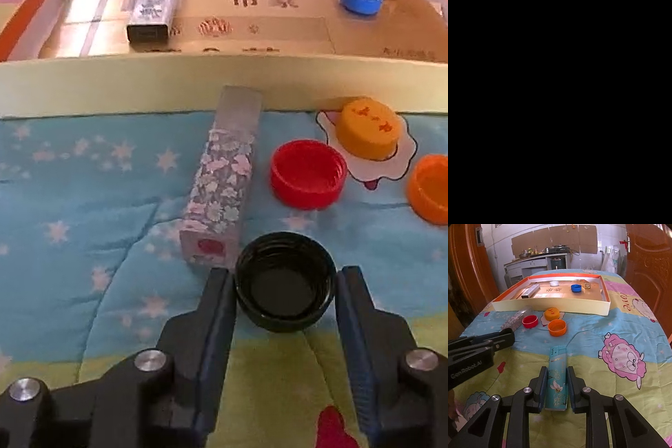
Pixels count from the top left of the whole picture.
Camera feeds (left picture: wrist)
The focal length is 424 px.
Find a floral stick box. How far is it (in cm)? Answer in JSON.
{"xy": [223, 181], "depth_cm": 14.9}
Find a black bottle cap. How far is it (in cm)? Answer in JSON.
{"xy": [286, 288], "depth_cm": 12.6}
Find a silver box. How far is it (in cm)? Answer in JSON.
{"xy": [152, 4], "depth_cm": 23.4}
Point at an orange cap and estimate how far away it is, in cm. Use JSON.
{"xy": [442, 189], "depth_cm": 17.4}
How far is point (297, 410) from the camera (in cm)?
11.5
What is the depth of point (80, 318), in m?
0.123
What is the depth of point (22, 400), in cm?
6.0
